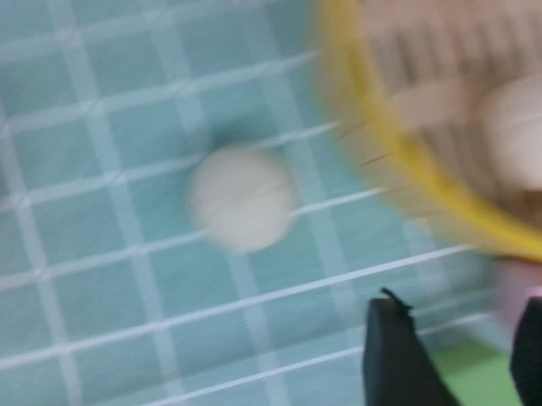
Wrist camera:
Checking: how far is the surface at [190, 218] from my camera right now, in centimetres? about 25.9 cm
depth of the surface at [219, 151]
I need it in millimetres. about 261 mm
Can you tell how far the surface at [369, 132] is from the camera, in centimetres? about 21.1 cm
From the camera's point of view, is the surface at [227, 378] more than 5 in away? yes
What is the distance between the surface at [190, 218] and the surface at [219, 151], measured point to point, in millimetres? about 37 mm
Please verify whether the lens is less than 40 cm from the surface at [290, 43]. yes
